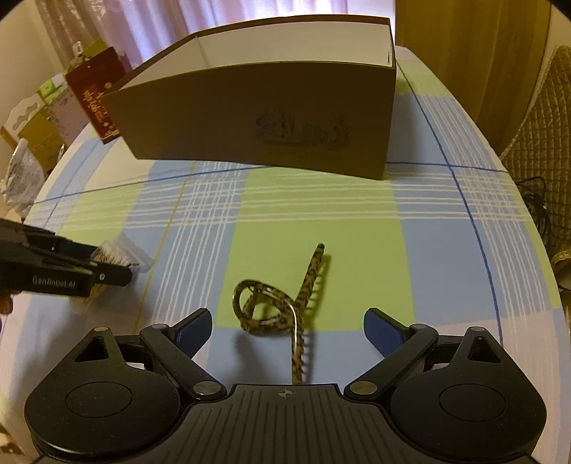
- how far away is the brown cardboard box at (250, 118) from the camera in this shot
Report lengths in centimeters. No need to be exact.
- 23 cm.
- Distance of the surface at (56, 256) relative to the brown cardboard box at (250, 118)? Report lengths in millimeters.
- 203 mm.
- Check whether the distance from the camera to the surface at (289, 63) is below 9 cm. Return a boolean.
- False
